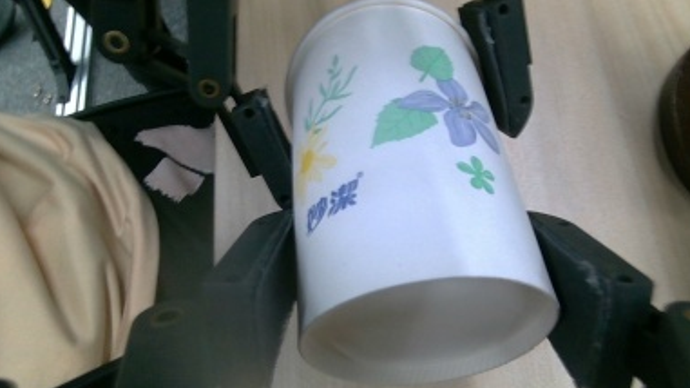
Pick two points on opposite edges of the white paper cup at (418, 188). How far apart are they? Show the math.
Actual span ≈ 4.1 cm
Opposite edges: (295, 195), (512, 184)
Apparent span = sqrt((512 - 295)^2 + (195 - 184)^2) = 217 px
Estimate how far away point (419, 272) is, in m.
0.057
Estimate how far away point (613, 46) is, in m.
0.183
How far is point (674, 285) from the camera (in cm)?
15.3
